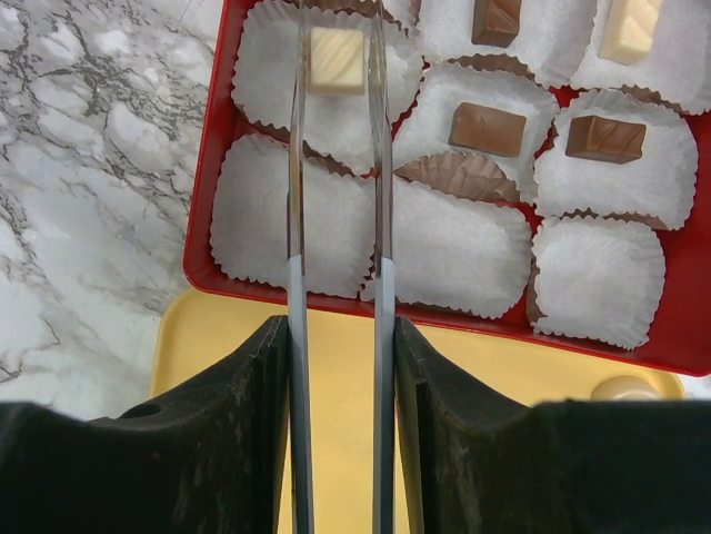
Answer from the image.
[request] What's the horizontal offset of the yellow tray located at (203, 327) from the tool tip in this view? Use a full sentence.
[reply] Measured sideways from the fingers, the position of the yellow tray is 0.078m left.
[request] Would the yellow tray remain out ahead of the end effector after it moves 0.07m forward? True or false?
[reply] false
